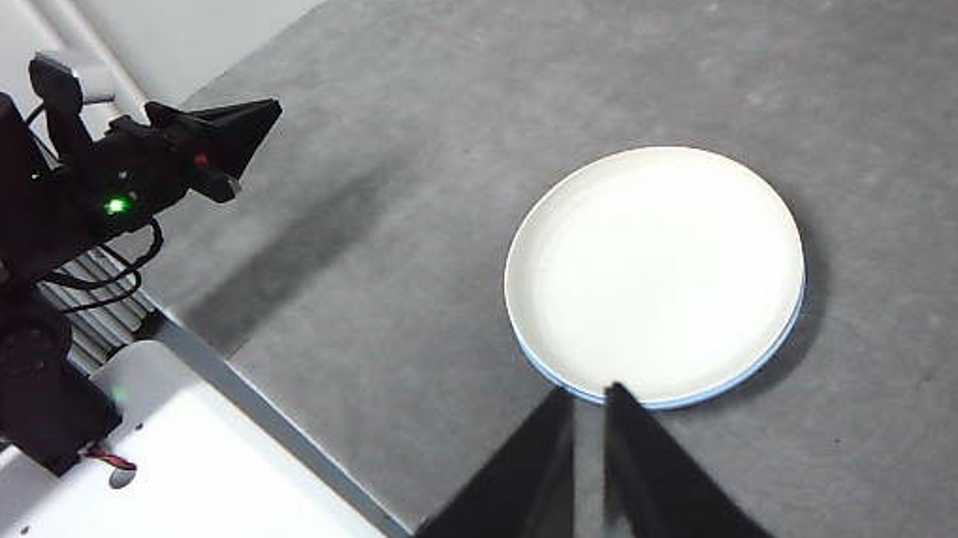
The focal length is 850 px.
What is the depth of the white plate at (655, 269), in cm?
57.8
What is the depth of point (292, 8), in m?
1.598
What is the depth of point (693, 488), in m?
0.091
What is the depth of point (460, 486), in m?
0.527
